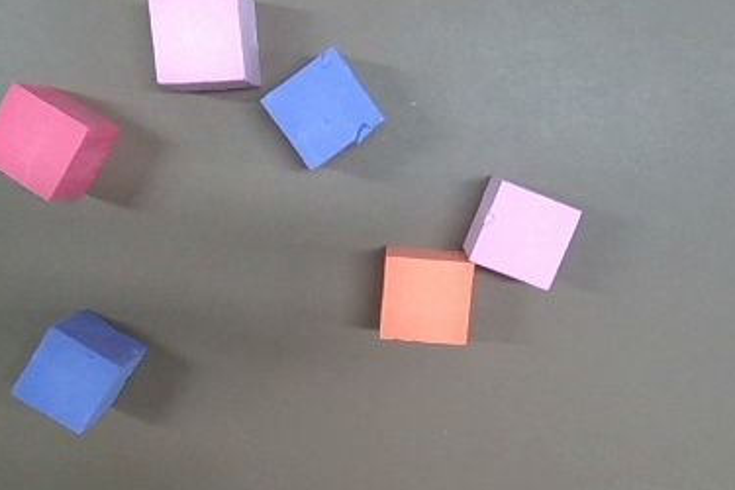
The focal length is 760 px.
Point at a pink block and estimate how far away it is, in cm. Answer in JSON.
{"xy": [520, 236], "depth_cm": 52.0}
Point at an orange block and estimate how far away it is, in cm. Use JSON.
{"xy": [428, 285], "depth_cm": 52.5}
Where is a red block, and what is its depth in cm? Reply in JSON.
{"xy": [44, 138], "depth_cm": 51.2}
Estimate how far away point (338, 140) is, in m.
0.513
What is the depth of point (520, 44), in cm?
56.1
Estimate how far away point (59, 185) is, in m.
0.518
